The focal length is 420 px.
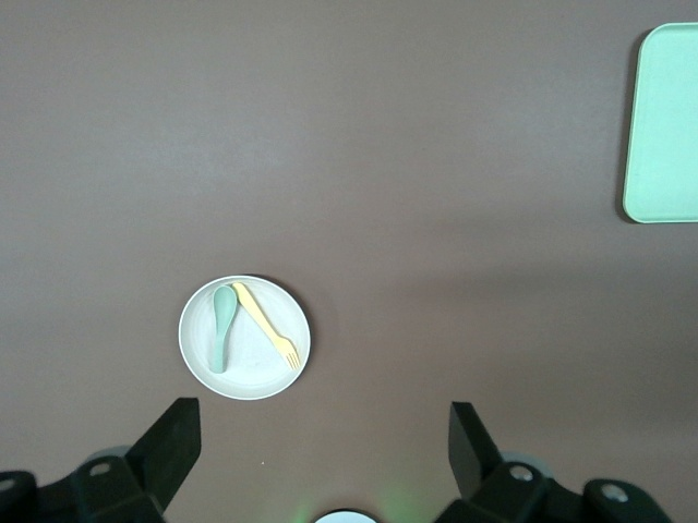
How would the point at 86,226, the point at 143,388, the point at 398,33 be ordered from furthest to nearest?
the point at 143,388 > the point at 86,226 > the point at 398,33

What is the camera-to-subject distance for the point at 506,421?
2.244ft

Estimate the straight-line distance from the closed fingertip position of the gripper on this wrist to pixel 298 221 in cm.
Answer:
48.1

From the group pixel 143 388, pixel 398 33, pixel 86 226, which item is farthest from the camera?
pixel 143 388

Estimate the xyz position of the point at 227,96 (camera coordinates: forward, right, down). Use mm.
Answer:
(588, -175, -238)

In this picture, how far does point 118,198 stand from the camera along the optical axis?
2.023ft

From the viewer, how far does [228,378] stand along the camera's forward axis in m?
0.668

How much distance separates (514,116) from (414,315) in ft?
1.055

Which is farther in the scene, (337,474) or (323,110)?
(337,474)

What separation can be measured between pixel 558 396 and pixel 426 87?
51.9 centimetres

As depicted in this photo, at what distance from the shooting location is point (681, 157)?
1.965 ft

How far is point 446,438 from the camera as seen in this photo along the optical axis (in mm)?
690

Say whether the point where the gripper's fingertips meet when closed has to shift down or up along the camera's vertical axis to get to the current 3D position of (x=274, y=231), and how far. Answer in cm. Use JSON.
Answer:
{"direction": "up", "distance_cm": 11.4}

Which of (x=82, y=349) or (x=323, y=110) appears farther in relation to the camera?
(x=82, y=349)

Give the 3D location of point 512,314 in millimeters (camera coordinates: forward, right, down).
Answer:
(649, 246, 74)

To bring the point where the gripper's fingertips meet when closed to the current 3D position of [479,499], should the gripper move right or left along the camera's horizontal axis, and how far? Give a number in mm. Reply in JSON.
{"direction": "right", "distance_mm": 38}

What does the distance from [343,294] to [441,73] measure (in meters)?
0.345

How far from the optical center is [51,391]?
0.676 metres

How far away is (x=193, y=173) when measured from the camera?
60.9 cm

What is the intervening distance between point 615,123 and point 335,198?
0.413 meters

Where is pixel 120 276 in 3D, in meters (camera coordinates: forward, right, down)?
(0.640, -0.353, 0.015)

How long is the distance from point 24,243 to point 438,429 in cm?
70.4

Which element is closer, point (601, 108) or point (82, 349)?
point (601, 108)

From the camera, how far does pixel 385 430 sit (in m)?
0.688

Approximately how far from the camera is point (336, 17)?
0.568 metres

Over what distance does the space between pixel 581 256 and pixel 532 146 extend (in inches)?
7.17

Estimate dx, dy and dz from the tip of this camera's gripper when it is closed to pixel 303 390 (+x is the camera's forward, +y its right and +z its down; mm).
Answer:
(512, -68, 137)
